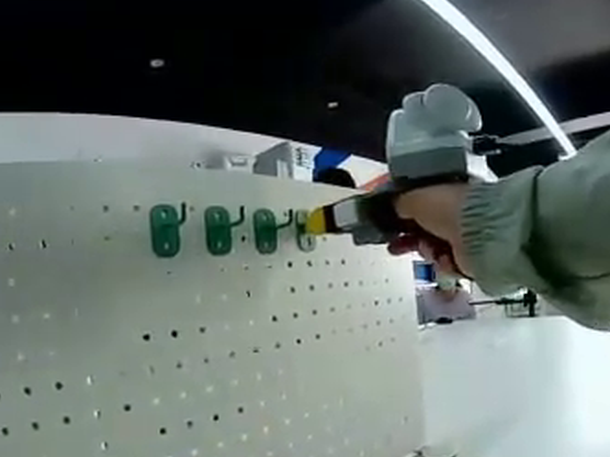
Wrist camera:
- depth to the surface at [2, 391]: 19 centimetres
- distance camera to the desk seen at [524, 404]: 58 centimetres
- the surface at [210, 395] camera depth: 30 centimetres
